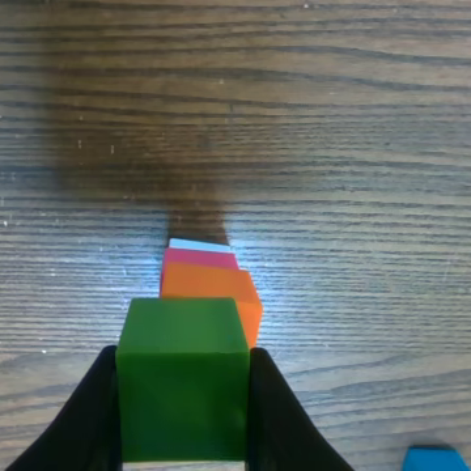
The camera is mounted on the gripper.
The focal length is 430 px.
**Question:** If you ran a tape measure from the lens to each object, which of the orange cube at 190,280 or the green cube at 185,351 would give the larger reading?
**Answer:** the orange cube

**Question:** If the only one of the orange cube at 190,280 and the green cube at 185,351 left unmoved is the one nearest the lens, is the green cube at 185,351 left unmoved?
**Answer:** yes

